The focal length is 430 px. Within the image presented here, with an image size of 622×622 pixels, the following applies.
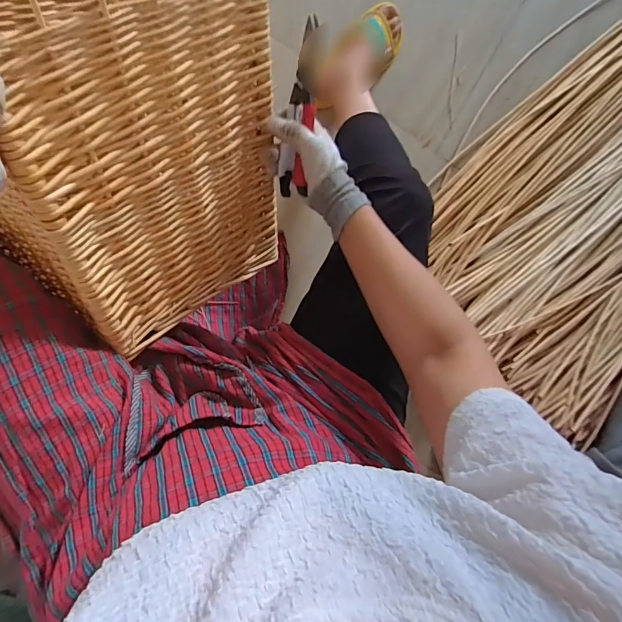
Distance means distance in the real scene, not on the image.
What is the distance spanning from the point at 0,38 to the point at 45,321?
0.274m

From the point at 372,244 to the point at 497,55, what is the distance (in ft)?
2.355

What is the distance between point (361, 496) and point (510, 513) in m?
0.092

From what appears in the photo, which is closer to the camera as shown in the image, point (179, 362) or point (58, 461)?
point (58, 461)

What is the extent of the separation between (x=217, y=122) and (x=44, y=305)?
28.6 cm

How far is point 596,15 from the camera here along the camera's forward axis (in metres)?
0.936

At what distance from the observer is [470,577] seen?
0.227 metres

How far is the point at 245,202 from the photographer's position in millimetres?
578

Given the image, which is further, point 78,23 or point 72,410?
point 72,410

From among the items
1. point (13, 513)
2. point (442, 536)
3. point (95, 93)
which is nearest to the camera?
point (442, 536)

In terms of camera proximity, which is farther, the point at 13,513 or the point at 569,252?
the point at 569,252

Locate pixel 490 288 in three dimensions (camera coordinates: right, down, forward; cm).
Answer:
(38.0, -4.7, 91.2)

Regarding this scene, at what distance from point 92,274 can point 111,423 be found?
16.5 centimetres

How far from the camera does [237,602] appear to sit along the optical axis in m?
0.217

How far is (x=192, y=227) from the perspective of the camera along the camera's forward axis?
53.0 cm

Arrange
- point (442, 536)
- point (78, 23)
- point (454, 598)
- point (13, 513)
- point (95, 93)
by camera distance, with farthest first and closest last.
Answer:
point (13, 513) > point (95, 93) > point (78, 23) > point (442, 536) > point (454, 598)

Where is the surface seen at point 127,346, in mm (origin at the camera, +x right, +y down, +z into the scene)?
(-231, 45, 533)

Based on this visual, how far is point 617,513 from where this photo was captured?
0.755 ft

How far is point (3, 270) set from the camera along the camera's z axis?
1.514 feet

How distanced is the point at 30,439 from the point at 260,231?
0.385 metres

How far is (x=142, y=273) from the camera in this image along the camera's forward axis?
1.667 feet

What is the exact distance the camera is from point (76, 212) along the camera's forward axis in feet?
1.336

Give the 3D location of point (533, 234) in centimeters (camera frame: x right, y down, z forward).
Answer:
(46.5, -15.9, 90.1)
